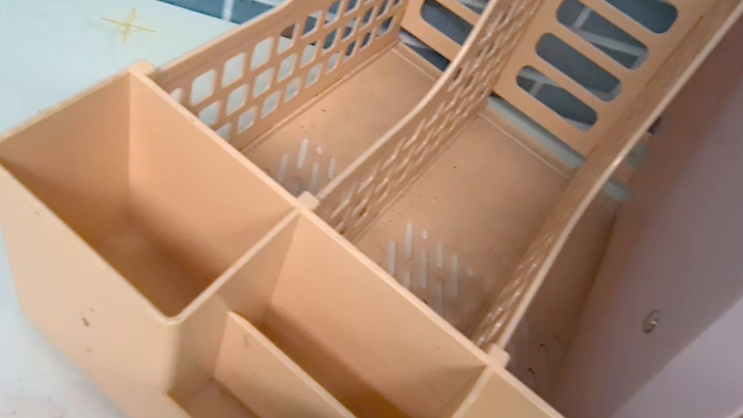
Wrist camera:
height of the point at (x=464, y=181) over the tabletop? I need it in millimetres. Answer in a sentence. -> Measured up from the tabletop, the point at (x=464, y=181) is at 0 millimetres.
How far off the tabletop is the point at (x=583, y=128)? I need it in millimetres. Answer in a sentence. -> Relative to the tabletop, the height of the point at (x=583, y=128) is 29 millimetres.
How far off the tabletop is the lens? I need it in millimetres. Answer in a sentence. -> The lens's height over the tabletop is 248 millimetres.
